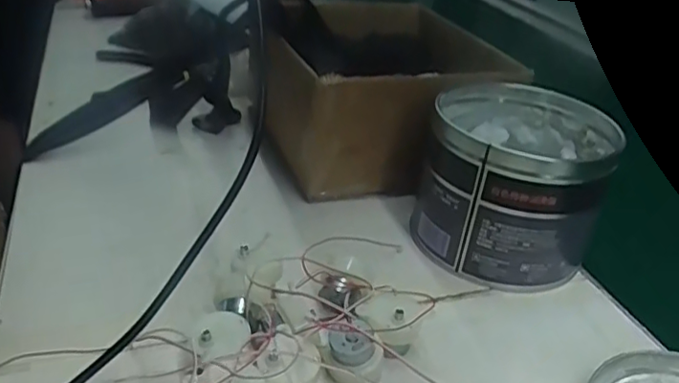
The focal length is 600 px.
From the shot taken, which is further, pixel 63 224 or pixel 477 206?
pixel 63 224

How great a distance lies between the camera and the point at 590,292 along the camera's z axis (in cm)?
41.5

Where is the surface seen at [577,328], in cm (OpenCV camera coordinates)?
(15.1, 8.7, 38.1)

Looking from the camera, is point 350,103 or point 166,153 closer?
point 350,103

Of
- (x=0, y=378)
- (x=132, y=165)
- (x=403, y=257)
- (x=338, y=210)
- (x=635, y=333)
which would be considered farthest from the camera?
(x=132, y=165)

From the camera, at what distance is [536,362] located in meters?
0.354

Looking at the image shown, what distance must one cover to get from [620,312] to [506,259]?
0.082m

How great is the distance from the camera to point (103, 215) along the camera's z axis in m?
0.579

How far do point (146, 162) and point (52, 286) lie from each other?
19.5 cm

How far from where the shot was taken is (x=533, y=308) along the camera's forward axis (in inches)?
15.66

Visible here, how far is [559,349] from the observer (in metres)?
0.365

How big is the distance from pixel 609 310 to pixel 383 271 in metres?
0.152

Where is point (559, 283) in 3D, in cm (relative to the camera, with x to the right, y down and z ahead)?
(15.3, 6.4, 41.7)

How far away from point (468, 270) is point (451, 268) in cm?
1.1

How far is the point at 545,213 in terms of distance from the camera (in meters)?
0.378

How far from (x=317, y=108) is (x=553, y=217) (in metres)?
0.180

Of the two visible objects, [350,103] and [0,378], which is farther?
[350,103]

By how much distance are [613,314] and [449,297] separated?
10.7 cm

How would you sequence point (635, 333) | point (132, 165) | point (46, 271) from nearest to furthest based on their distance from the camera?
point (635, 333) < point (132, 165) < point (46, 271)

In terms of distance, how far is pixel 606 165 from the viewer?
0.374m

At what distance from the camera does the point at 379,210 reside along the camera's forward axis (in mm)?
472

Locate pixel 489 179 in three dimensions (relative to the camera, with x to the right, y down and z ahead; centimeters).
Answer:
(9.4, -0.8, 37.7)

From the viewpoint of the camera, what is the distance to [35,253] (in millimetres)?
597
